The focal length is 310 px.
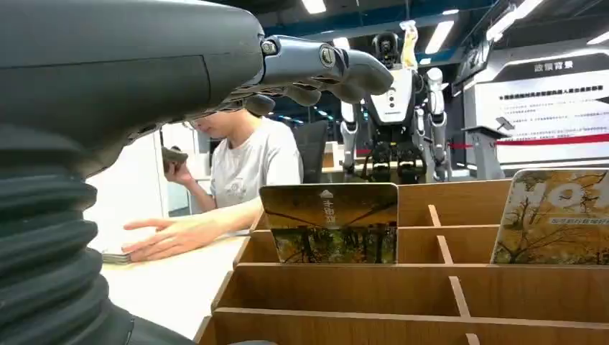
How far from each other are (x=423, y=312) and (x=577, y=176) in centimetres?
7.0

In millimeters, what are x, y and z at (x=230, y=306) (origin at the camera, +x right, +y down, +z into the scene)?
(-30, 54, 129)

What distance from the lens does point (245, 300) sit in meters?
0.14

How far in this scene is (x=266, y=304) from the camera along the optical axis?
136 mm

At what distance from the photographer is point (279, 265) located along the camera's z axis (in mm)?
133

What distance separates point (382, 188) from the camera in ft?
0.34

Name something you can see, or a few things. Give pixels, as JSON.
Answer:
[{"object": "box", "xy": [430, 295]}]

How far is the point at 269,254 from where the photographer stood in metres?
0.16

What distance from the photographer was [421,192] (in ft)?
0.52

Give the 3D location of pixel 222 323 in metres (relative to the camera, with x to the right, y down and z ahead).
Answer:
(-0.030, 0.056, 0.117)

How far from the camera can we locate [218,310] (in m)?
0.12

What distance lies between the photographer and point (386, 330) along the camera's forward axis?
102mm
